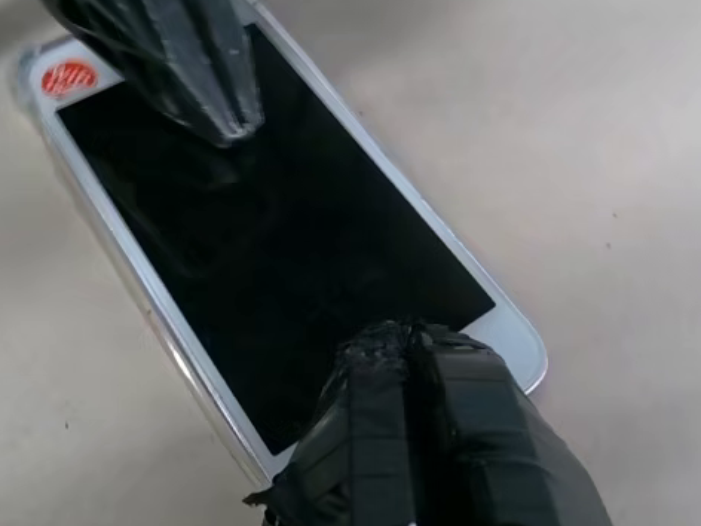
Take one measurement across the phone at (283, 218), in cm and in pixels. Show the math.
Real size: about 6.0 cm
Edge pixels: (141, 306), (384, 156)
Size in the image = sqrt((384 - 141)^2 + (306 - 156)^2) = 286 px
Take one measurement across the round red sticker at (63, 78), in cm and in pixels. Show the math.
Real size: about 1.2 cm
Edge pixels: (42, 86), (94, 68)
Size in the image = sqrt((94 - 42)^2 + (86 - 68)^2) = 55 px
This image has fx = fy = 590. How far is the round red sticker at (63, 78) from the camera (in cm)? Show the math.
Distance = focal length * real size / size in the image = 590 * 1.2 / 55 = 12.9 cm
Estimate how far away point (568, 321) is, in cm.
11.9
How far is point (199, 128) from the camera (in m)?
0.120
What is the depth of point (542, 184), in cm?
13.1
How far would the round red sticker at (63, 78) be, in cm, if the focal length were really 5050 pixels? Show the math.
Distance = focal length * real size / size in the image = 5050 * 1.2 / 55 = 110.2 cm
